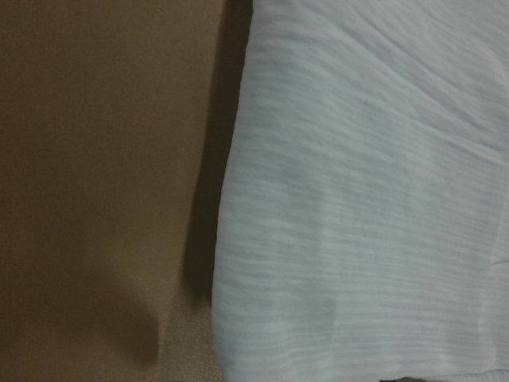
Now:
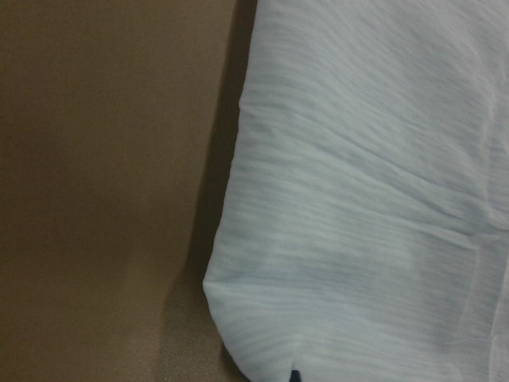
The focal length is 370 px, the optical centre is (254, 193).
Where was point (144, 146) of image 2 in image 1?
[148, 28]
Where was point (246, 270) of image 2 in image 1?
[267, 162]
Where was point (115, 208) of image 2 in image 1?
[119, 97]
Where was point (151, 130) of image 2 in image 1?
[155, 11]
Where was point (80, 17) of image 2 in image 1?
out of view
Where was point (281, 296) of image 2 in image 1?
[306, 197]
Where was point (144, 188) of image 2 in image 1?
[150, 76]
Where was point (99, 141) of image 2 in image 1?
[98, 19]
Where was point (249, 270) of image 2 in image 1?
[270, 163]
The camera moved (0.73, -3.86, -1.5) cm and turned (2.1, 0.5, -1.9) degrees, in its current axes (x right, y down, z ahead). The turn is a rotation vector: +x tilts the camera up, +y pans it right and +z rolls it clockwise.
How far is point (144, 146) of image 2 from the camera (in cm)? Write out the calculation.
Same point in image 1: (148, 28)
Lens distortion: small
With the camera's turn undone = (148, 28) rotated by (-2.1, -0.5, 1.9) degrees = (151, 40)
Shift in y = 40 - 146 = -106 px
Pixels from centre = 40 - 193 = -153 px
Depth = (focal length * move down - pixels from centre * move ahead) / shift = (370 * (-3.86) - (-153) * (-1.5)) / (-106) = (-1428.2 - 229.5) / (-106) = -1657.7 / (-106) = 15.6 cm
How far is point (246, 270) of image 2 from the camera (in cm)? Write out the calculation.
Same point in image 1: (267, 162)
Lens distortion: small
With the camera's turn undone = (267, 162) rotated by (-2.1, -0.5, 1.9) degrees = (265, 176)
Shift in y = 176 - 270 = -94 px
Pixels from centre = 176 - 193 = -17 px
Depth = (focal length * move down - pixels from centre * move ahead) / shift = (370 * (-3.86) - (-17) * (-1.5)) / (-94) = (-1428.2 - 25.5) / (-94) = -1453.7 / (-94) = 15.5 cm
